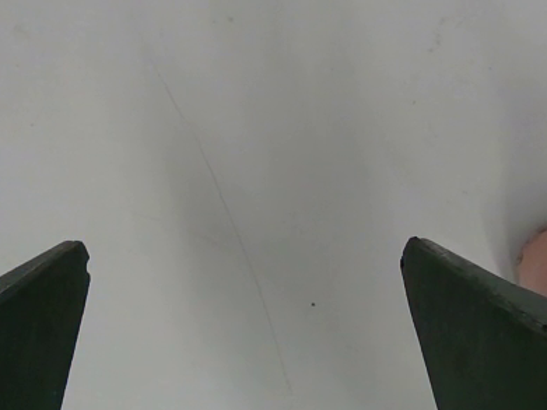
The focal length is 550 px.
the spot at x=60, y=109-the spot at x=391, y=69 closer to camera ... The spot at x=391, y=69
estimated 3D distance, the spot at x=391, y=69 to the spot at x=60, y=109 ... 0.255 metres
the spot at x=526, y=315 depth value ... 0.092 metres
the spot at x=488, y=213 depth ... 0.324 metres
